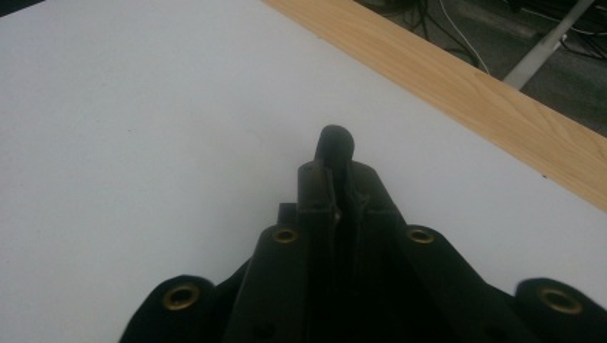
Input: In this image, which is closer: the spot at pixel (151,59) or the spot at pixel (166,136)?
(A) the spot at pixel (166,136)
(B) the spot at pixel (151,59)
Output: A
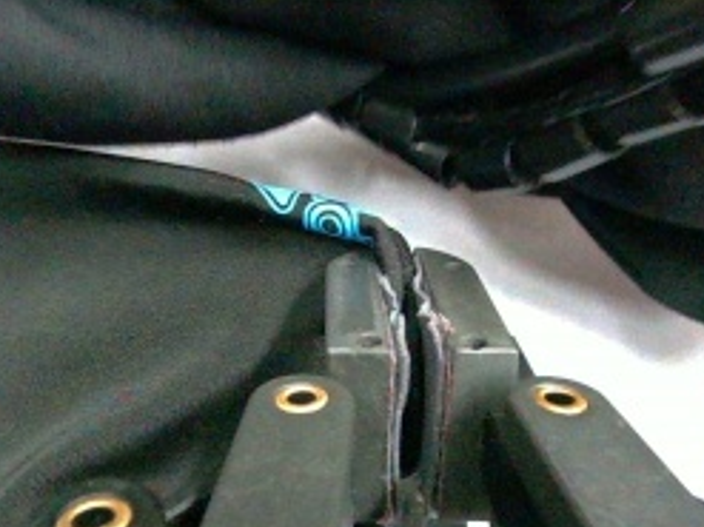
Input: In this image, which is closer: the spot at pixel (289,146) or the spot at pixel (696,462)?
(A) the spot at pixel (289,146)
(B) the spot at pixel (696,462)
Output: B
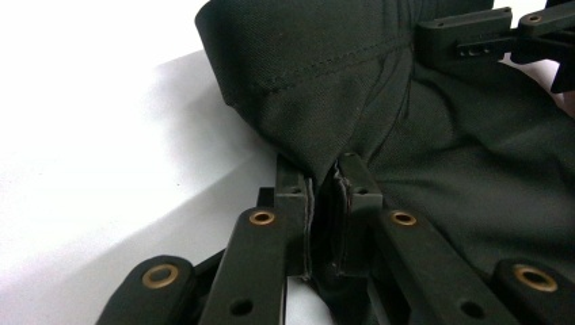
Input: In this image, which is closer: the spot at pixel (289,182) or the spot at pixel (240,249)?
(A) the spot at pixel (240,249)
(B) the spot at pixel (289,182)
Output: A
